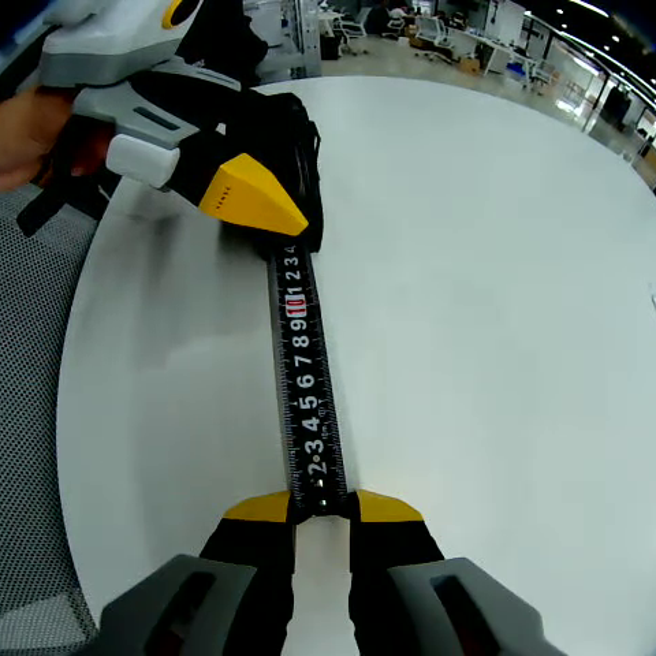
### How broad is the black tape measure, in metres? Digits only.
0.021

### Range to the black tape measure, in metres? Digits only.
0.114

